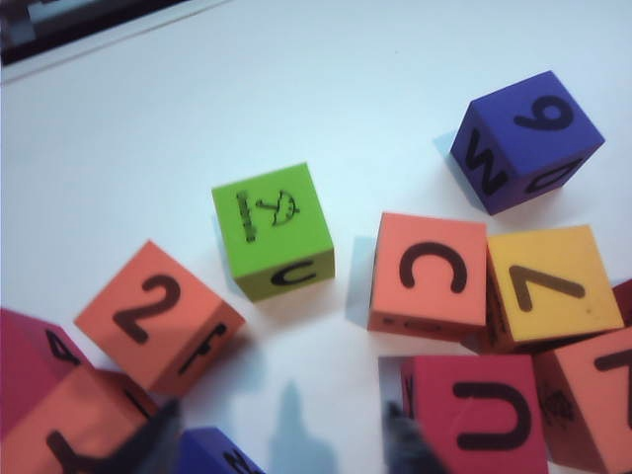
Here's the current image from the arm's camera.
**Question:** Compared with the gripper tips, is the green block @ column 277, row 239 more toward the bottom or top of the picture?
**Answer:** Top.

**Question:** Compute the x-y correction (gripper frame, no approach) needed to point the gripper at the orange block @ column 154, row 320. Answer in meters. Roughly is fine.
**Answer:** left: 0.07 / down: 0.05

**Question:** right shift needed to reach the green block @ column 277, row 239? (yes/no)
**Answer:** No.

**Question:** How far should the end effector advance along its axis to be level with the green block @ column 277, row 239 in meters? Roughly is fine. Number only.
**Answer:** 0.13

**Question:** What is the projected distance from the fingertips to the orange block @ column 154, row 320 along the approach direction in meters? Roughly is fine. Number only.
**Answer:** 0.10

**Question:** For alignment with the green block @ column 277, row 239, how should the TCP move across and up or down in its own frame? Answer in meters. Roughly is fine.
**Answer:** left: 0.01 / down: 0.03

